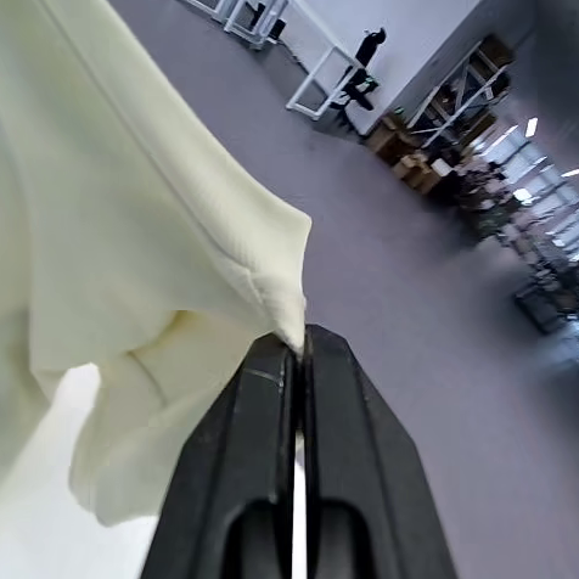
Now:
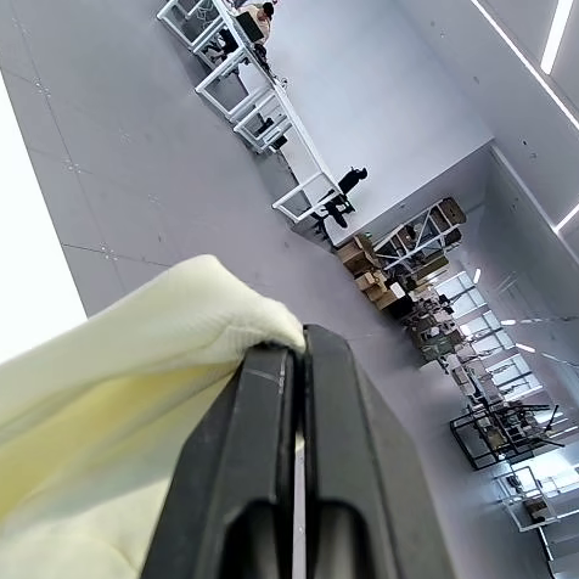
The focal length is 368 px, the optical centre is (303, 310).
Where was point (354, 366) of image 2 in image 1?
on the gripper
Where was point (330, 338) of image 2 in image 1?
on the gripper
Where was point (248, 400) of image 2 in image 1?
on the gripper
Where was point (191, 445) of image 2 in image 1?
on the gripper
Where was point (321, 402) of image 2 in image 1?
on the gripper
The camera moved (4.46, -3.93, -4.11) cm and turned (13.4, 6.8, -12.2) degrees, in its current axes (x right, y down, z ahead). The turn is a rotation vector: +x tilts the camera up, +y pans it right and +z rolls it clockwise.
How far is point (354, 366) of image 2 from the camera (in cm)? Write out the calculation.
Same point in image 1: it moves with the camera, so can't triangulate
Depth ~ 7.3 cm
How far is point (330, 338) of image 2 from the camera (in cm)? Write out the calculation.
Same point in image 1: it moves with the camera, so can't triangulate
Depth ~ 8.1 cm
